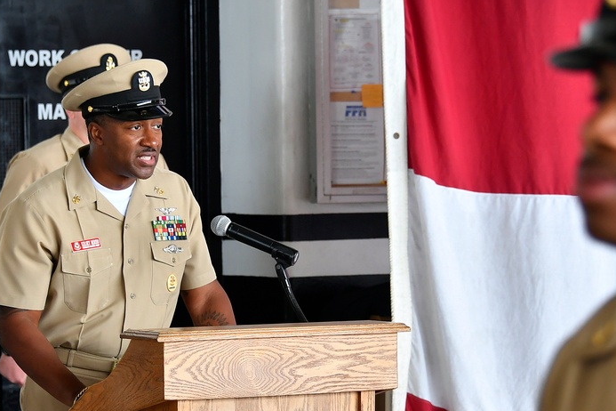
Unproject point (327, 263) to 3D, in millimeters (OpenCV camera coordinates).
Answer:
(73, 218, 7424)

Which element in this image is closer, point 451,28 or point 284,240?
point 451,28

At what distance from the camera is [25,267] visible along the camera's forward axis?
4949 mm

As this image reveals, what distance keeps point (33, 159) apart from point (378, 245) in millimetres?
1610

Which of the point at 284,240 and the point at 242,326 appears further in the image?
the point at 284,240

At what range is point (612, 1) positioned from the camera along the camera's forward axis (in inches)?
59.1

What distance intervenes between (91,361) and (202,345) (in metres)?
1.16

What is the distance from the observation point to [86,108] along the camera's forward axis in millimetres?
5200

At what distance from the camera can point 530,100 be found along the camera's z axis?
217 inches

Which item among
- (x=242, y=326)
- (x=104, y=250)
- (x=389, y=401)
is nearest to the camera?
(x=242, y=326)

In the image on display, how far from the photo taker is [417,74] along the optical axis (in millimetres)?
5515

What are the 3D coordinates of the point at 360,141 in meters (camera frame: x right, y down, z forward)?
(0.20, -0.24, 7.45)

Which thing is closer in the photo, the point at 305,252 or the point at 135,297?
the point at 135,297

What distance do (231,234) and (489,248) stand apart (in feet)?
3.34

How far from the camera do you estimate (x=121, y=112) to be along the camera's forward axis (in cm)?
515

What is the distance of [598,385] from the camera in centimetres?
160

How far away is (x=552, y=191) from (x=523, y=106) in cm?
25

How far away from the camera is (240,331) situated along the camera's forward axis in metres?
3.95

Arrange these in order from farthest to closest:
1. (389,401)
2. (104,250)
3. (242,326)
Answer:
1. (389,401)
2. (104,250)
3. (242,326)

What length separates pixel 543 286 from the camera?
17.8ft

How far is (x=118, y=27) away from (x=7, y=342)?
2938 mm

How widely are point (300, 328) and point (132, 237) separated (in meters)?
1.27

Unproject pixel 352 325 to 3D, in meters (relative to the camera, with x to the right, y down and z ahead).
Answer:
(0.09, 0.25, 4.15)
